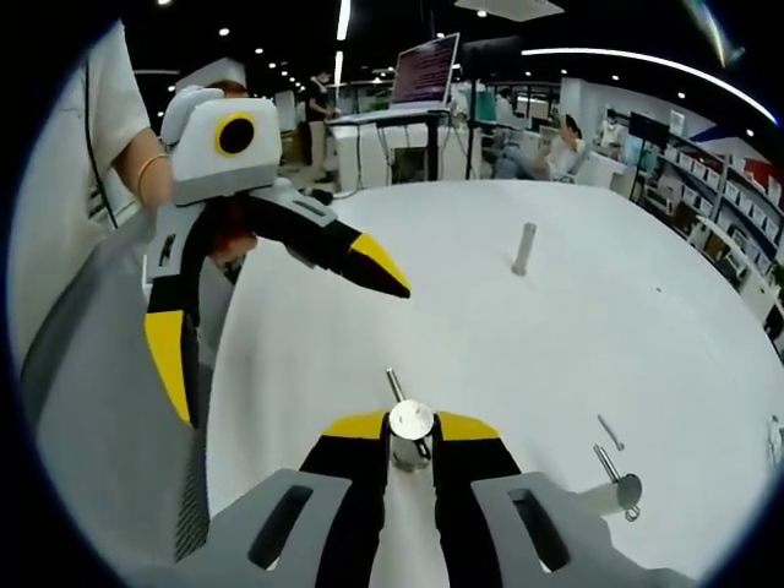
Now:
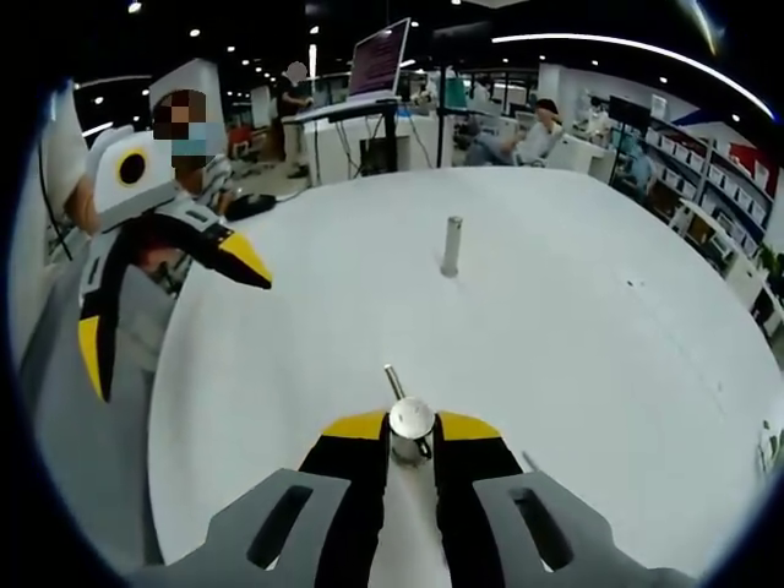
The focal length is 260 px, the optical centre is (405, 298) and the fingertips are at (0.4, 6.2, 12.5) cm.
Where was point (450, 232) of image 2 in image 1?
[525, 237]
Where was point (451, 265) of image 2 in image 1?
[521, 265]
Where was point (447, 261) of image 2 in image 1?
[518, 262]
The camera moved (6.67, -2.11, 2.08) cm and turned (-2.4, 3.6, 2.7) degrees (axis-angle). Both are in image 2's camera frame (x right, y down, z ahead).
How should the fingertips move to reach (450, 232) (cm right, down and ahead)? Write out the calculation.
Same point in image 1: (525, 237)
Lens distortion: too large to triangulate
Depth by eye ~ 23.5 cm
Right of the camera ~ 4.3 cm
Down from the camera ~ -6.2 cm
From the fingertips = (right, down, depth) - fingertips = (4.3, -6.2, 23.5) - (0.4, 6.2, 12.5) = (3.9, -12.4, 11.0) cm
Between the fingers? no
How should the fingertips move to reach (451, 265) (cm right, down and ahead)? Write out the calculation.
Same point in image 1: (521, 265)
Lens distortion: too large to triangulate
Depth by eye ~ 25.9 cm
Right of the camera ~ 4.7 cm
Down from the camera ~ -3.4 cm
From the fingertips = (right, down, depth) - fingertips = (4.7, -3.4, 25.9) - (0.4, 6.2, 12.5) = (4.3, -9.6, 13.4) cm
Between the fingers? no
